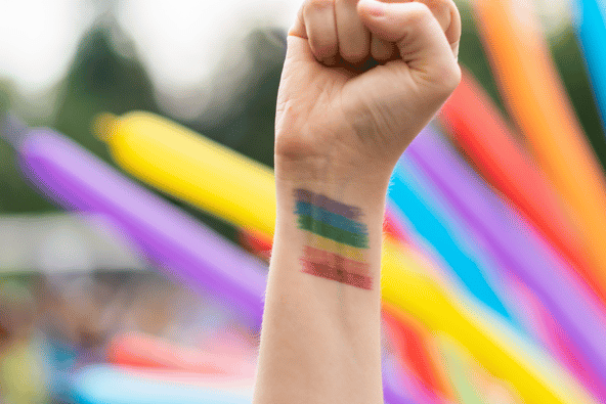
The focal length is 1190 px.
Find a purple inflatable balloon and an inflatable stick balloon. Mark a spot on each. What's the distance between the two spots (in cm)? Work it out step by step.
Purple inflatable balloon: at (145, 221), depth ~ 134.4 cm
Inflatable stick balloon: at (450, 321), depth ~ 125.2 cm
Gap in the image plane ~ 35.4 cm
Depth gap = 134.4 - 125.2 = 9.2 cm
Total distance = sqrt(gap in the image plane**2 + depth gap**2) = sqrt(35.4**2 + 9.2**2) = 36.6 cm
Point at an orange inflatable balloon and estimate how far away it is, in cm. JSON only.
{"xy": [568, 150], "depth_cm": 141.6}
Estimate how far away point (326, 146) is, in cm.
99.7
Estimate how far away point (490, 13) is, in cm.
144.9
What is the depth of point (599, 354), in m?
1.27
